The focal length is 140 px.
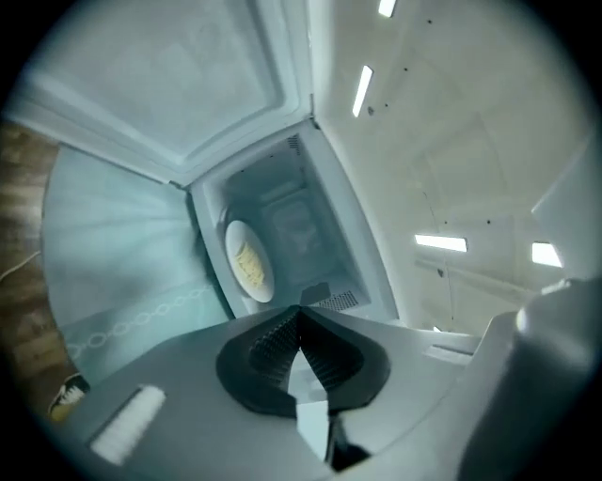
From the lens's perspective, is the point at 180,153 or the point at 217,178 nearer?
the point at 180,153

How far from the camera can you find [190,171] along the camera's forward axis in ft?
0.55

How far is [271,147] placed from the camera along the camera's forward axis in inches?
7.32

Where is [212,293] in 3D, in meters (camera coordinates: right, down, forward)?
(-0.134, 0.086, 0.189)

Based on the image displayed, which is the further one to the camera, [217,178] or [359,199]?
[217,178]

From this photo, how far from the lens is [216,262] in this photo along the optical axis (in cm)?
19.2

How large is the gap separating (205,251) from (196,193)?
0.10 m

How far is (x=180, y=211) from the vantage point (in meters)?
0.18

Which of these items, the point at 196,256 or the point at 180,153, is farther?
the point at 196,256

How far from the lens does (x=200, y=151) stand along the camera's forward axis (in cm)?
14.8

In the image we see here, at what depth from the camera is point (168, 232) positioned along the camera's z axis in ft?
0.50

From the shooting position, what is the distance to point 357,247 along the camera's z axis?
174 mm

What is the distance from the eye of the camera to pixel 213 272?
0.687ft

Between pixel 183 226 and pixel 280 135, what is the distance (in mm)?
199

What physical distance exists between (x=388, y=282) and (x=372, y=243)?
0.194 feet

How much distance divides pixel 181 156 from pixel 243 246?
0.522ft

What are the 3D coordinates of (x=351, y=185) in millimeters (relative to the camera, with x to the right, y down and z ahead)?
(67, -68, 172)
